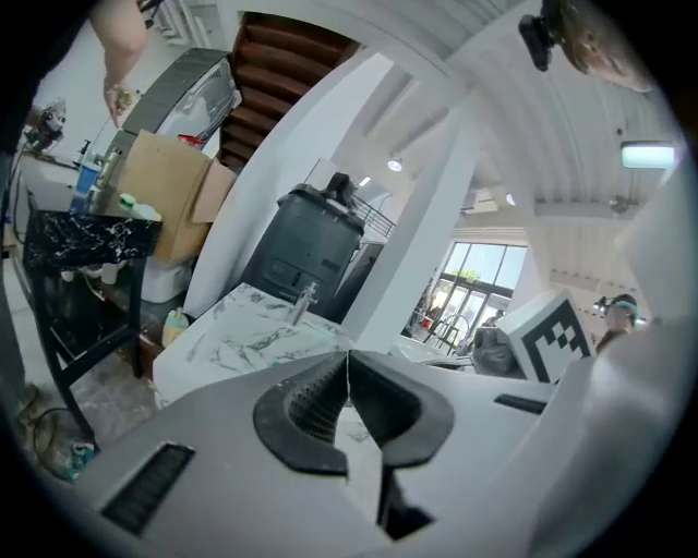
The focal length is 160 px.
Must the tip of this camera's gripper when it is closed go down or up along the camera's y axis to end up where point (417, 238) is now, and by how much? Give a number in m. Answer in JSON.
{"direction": "up", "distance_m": 0.221}

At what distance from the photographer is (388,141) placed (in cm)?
454.6

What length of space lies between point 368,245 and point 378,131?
5.34 m

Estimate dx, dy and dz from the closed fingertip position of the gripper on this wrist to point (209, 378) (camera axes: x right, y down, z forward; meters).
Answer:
(-0.338, 0.201, 0.180)

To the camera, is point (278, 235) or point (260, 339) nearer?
point (260, 339)

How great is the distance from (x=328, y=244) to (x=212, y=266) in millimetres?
633

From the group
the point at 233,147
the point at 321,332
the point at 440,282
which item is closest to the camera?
the point at 321,332

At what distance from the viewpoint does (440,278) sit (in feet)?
21.58

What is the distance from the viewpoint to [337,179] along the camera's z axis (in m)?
0.91

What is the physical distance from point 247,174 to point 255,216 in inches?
12.55

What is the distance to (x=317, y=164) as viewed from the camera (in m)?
1.94

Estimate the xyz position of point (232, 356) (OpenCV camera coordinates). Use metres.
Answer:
(-0.342, 0.251, 0.409)

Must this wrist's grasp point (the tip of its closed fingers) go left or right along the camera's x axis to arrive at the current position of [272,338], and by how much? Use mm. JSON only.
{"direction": "left", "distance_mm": 258}

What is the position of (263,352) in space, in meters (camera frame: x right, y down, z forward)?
(-0.289, 0.274, 0.506)

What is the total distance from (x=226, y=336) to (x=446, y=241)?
1.05 meters

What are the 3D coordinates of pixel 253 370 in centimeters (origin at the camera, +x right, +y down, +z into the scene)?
(-27.7, 28.8, 41.4)

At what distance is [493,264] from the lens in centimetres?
470.6

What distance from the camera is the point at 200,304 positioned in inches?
27.57

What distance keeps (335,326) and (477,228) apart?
680.3cm

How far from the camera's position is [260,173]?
0.68 m

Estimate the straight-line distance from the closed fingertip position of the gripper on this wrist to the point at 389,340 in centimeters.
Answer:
76.0

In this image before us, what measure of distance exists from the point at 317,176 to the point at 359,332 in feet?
6.71

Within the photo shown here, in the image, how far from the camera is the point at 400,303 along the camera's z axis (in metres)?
0.76

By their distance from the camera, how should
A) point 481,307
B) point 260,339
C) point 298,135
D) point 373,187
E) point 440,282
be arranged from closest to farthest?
1. point 260,339
2. point 298,135
3. point 481,307
4. point 373,187
5. point 440,282

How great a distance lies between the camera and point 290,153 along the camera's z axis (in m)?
0.86

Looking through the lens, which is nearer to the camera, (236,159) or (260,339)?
(260,339)
